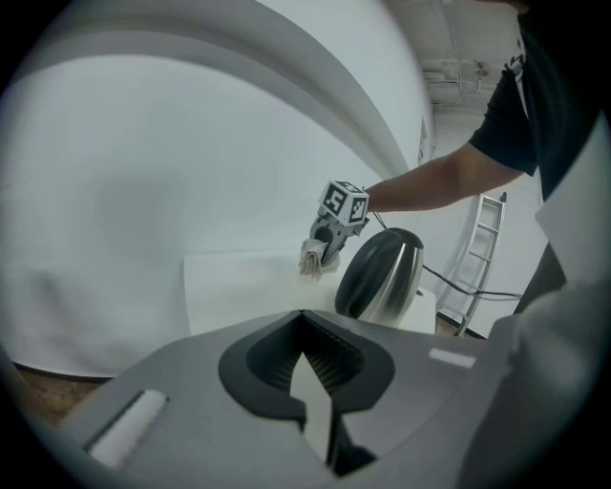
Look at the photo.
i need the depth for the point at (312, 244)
0.328 m

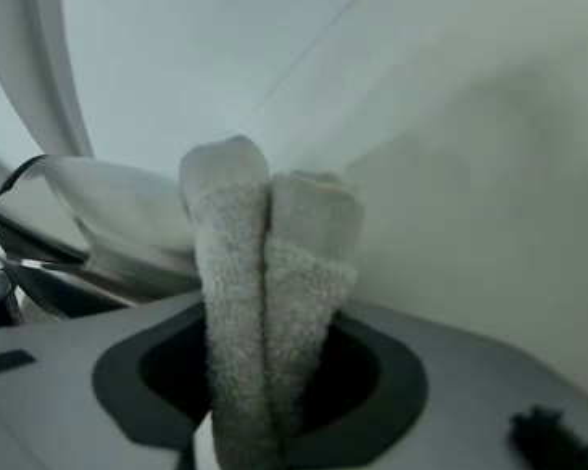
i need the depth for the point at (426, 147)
0.119 m

